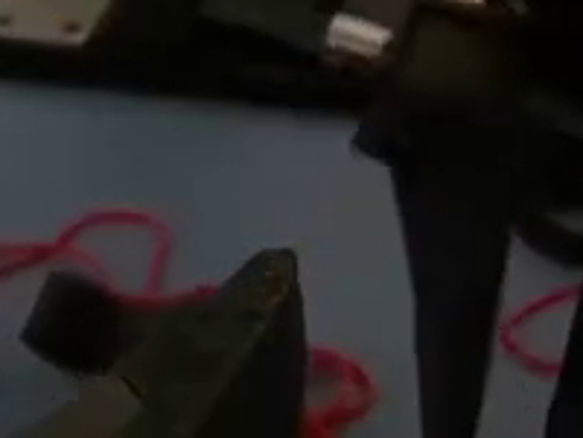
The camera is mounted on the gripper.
the spot at pixel (18, 299) distance from viewpoint = 31.9 centimetres.
camera range to the spot at pixel (100, 179) = 38.2 centimetres.
the spot at pixel (325, 167) distance from the spot at pixel (479, 299) = 23.1 centimetres.
sensor-to-spot at pixel (479, 299) distance = 17.6 centimetres.
the spot at pixel (325, 167) depth (from camera) = 40.3 centimetres.
